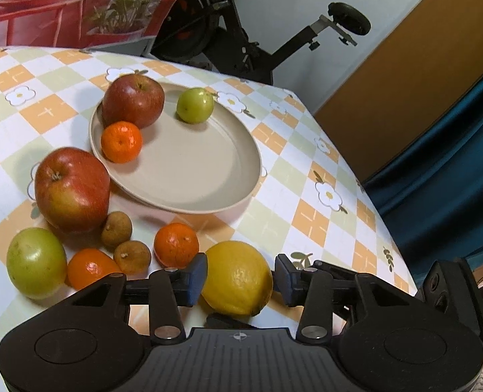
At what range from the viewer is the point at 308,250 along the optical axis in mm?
287

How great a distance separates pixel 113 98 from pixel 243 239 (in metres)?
0.190

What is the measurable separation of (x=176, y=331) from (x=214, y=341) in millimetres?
12

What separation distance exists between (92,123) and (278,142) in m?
0.278

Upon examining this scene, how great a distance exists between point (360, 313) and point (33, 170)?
0.843ft

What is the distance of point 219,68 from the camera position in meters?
1.181

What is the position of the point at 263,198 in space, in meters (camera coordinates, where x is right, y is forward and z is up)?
(0.027, 0.300, -0.003)

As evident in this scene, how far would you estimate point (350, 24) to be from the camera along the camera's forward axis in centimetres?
76.4

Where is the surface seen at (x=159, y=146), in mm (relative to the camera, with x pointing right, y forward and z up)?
(-88, 257, 54)

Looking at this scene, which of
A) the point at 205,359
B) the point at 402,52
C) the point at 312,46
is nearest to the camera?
the point at 205,359

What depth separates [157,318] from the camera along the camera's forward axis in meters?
0.067

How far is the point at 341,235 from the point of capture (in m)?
0.337

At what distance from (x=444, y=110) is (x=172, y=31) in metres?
1.293

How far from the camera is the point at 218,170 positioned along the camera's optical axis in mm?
281

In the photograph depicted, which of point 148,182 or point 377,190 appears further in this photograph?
point 377,190

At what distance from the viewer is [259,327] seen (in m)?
0.202

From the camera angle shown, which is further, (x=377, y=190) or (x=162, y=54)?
(x=162, y=54)

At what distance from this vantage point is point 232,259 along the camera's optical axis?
0.158 m

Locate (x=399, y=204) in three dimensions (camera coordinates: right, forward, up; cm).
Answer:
(52.0, 70.2, -2.4)

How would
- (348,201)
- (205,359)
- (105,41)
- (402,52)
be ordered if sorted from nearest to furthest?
1. (205,359)
2. (348,201)
3. (402,52)
4. (105,41)

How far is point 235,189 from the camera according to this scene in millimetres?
267

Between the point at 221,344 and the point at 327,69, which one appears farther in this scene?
the point at 327,69

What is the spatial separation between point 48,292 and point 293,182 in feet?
1.044
